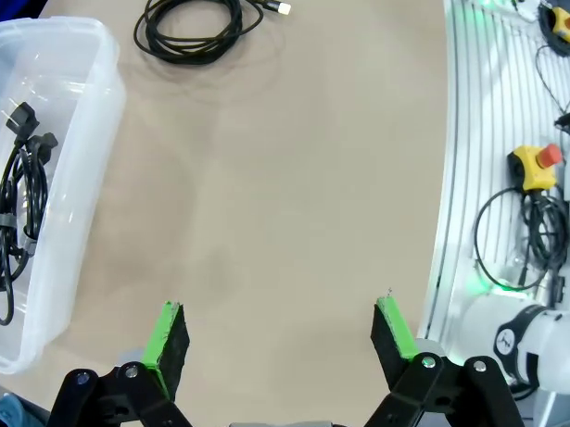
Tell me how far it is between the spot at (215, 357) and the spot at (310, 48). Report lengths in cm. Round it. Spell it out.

Thirty-seven centimetres.

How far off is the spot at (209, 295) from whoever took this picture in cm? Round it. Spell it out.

Thirty-three centimetres.

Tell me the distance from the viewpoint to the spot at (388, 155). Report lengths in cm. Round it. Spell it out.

Thirty-seven centimetres.

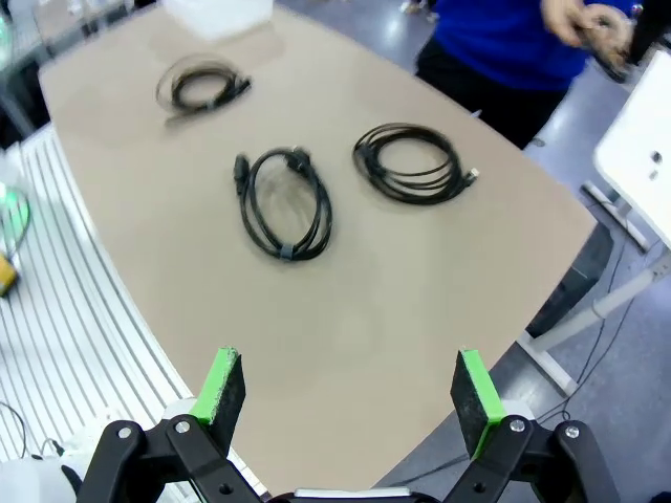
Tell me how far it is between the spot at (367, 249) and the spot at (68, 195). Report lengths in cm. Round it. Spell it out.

Sixty-nine centimetres.

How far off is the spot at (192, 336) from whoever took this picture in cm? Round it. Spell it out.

Forty-one centimetres.

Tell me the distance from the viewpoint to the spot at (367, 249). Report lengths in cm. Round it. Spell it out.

Forty-seven centimetres.

